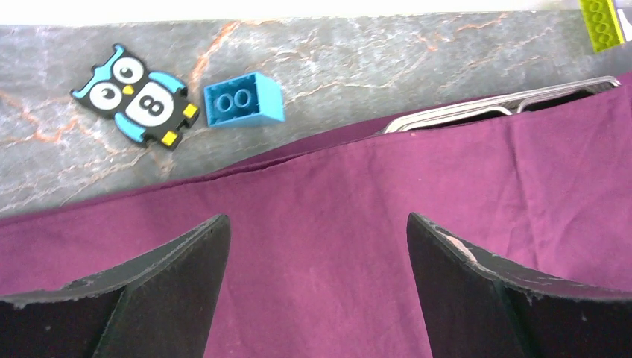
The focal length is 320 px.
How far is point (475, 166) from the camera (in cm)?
29.9
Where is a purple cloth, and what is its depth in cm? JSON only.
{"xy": [516, 179], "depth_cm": 31.2}
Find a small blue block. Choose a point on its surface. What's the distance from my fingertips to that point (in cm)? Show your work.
Where the fingertips would meet: at (316, 220), depth ≈ 14.9 cm
Small blue block: at (244, 98), depth ≈ 24.5 cm
Ahead = object depth - fingertip depth = 24.5 - 14.9 = 9.6 cm
Right of the fingertips ≈ -5.6 cm
Down from the fingertips ≈ -8.0 cm
Distance = √(ahead² + right² + down²) = √(9.6² + (-5.6)² + (-8.0)²) = 13.7 cm
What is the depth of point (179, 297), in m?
0.094
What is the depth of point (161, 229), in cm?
22.2
